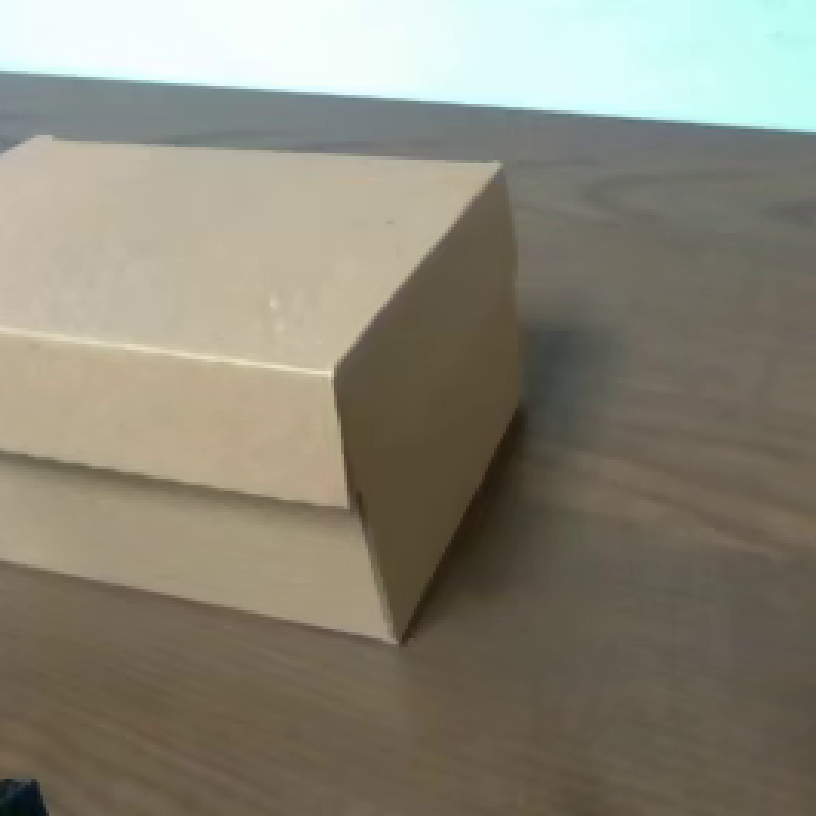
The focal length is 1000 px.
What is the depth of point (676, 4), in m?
0.571
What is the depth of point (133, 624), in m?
0.325
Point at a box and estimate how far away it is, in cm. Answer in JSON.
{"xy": [161, 351], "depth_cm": 25.0}
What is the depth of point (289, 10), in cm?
67.3
